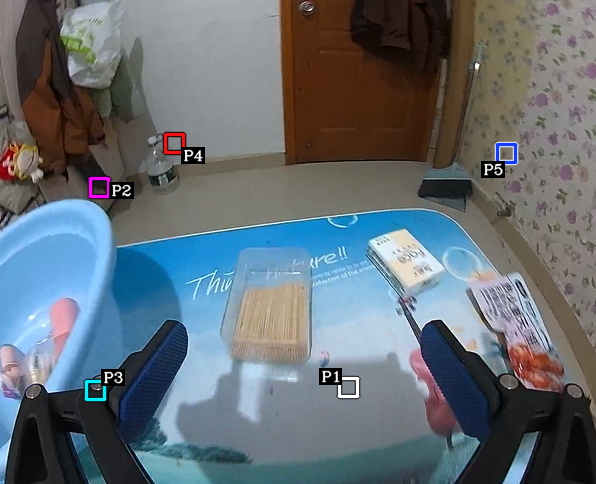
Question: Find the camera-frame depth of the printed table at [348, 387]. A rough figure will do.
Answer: 170 millimetres

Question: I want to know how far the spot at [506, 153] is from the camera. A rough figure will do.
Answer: 993 millimetres

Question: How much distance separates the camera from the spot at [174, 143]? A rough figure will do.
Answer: 1397 millimetres

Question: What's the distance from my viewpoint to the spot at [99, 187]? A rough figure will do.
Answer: 1078 millimetres

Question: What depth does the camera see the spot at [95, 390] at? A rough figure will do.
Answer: 56 millimetres

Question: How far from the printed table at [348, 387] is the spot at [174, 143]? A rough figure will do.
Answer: 1573 millimetres

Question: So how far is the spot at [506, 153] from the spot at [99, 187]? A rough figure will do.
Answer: 1947 millimetres

